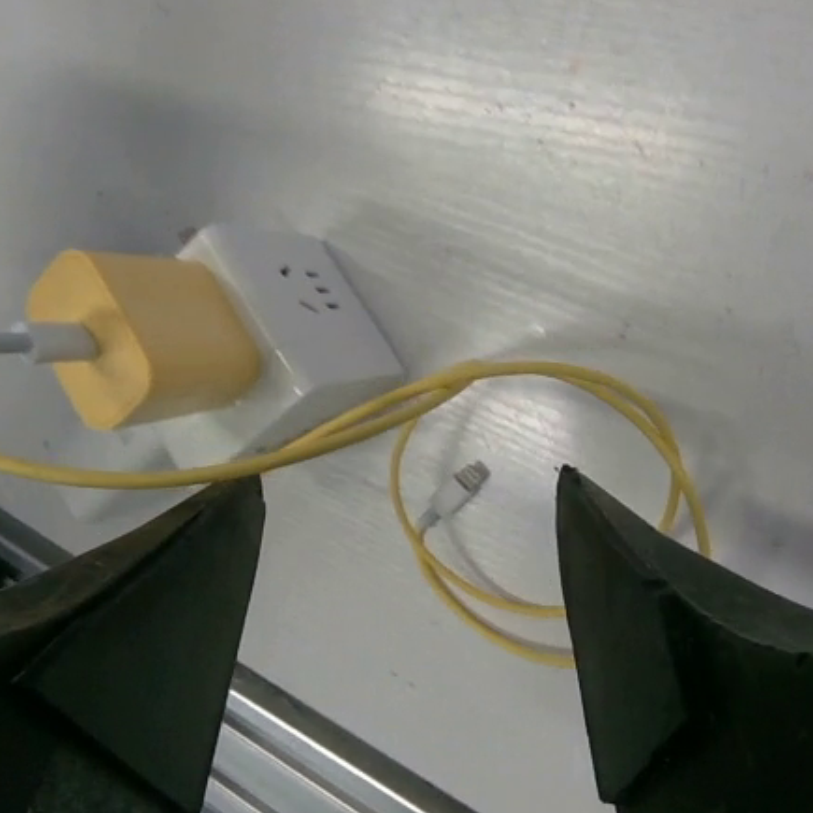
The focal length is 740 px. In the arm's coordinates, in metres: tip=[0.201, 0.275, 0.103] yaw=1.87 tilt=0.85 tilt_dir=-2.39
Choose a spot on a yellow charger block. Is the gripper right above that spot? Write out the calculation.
Yellow charger block: at (161, 316)
Where the gripper would land: (551, 420)
Gap right in the picture: about -0.072 m
Gap up in the picture: about 0.033 m
Picture right, in the arm's axes = (cos(yaw), sin(yaw)) = (cos(1.87), sin(1.87)) = (-0.295, 0.956)
Picture up, in the arm's axes = (-sin(yaw), cos(yaw)) = (-0.956, -0.295)
Move = gap right * picture right + gap up * picture up = -0.072 * (-0.295, 0.956) + 0.033 * (-0.956, -0.295) = (-0.010, -0.079) m
Target = tip + move = (0.201, 0.275) + (-0.010, -0.079) = (0.191, 0.196) m
Length of the move = sqrt((-0.010)^2 + (-0.079)^2) = 0.080 m
Lined up (within 0.02 m)? 0.080 >= 0.02, so no
